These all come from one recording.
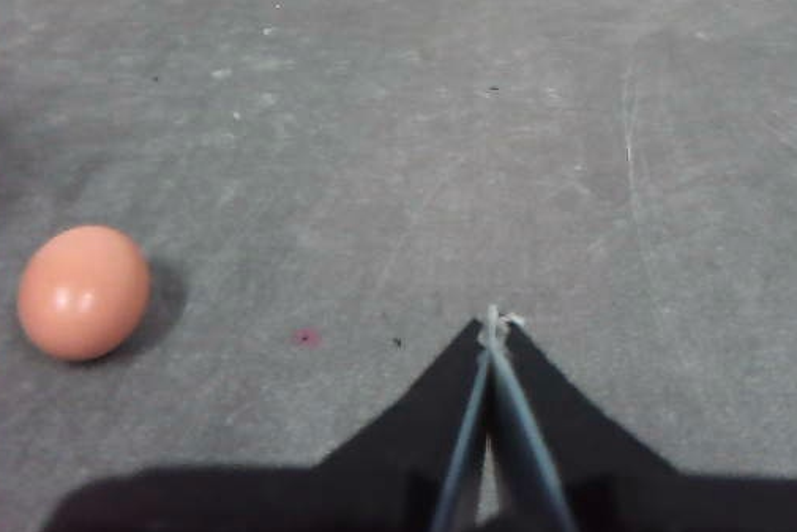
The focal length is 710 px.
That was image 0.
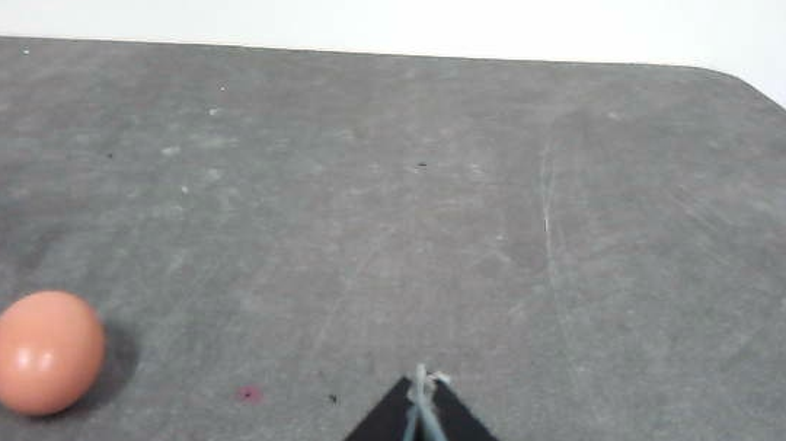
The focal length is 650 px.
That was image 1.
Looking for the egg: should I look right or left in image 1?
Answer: left
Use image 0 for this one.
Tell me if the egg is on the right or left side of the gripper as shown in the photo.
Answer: left
